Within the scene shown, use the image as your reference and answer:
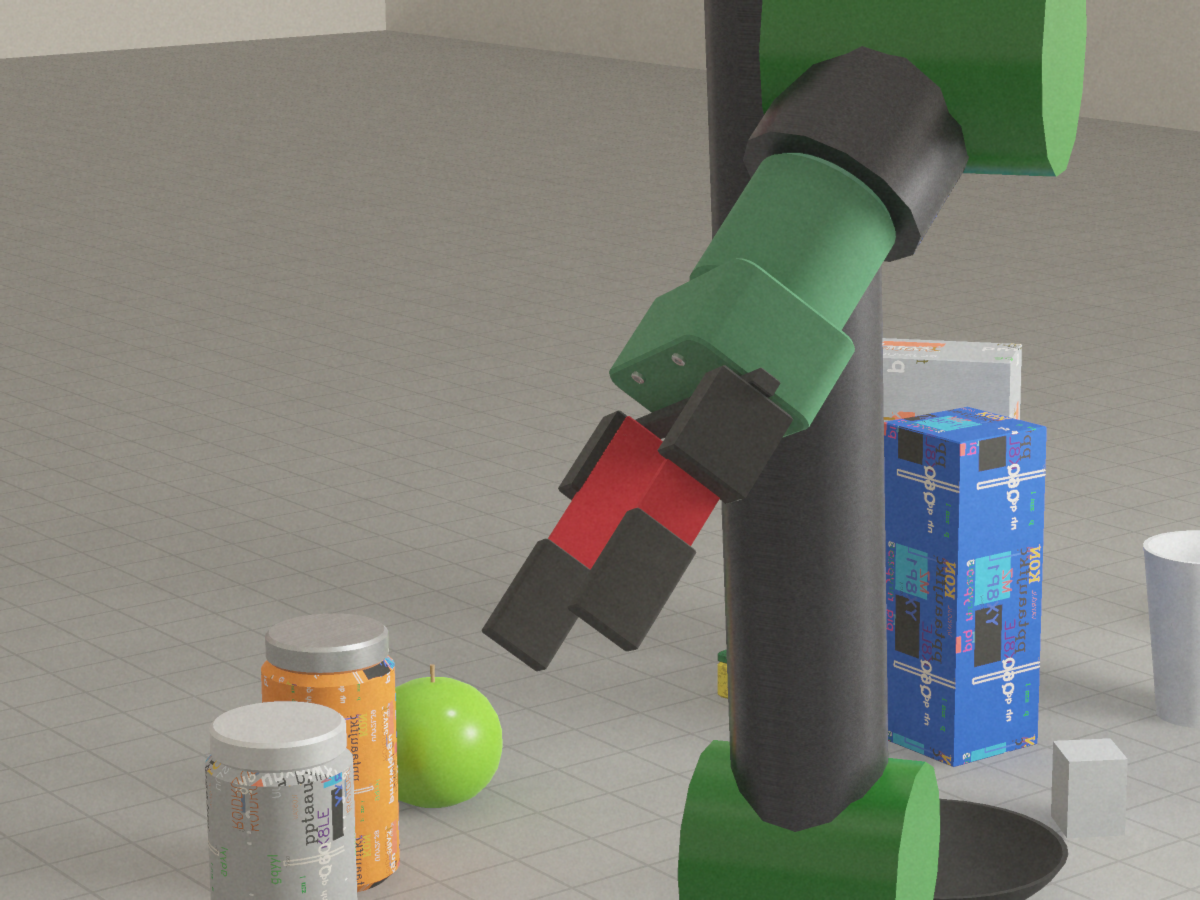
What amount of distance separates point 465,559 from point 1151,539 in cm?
57.8

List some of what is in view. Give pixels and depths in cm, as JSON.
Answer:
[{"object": "block", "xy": [1089, 788], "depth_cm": 157.6}, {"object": "box", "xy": [963, 582], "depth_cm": 166.9}]

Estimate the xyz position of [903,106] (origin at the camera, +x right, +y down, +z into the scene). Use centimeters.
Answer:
(10.1, -11.4, 94.6)

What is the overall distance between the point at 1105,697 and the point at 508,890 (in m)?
0.484

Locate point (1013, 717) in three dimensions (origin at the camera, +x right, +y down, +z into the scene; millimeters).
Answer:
(249, 161, 1715)

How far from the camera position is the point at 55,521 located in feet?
7.428

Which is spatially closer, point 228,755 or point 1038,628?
point 228,755

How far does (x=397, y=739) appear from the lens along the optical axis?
5.260 ft

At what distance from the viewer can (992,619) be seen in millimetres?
1689

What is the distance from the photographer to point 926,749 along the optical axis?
1.711m

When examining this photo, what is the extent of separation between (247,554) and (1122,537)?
66.9 centimetres

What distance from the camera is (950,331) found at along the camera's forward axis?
9.782 feet

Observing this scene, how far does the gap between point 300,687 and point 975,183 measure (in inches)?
105.28

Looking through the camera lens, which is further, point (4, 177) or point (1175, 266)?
point (4, 177)

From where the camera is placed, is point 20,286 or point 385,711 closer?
point 385,711

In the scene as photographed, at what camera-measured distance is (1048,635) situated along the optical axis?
194.7cm

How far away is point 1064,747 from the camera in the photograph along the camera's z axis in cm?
159.4

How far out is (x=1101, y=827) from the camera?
5.191 feet
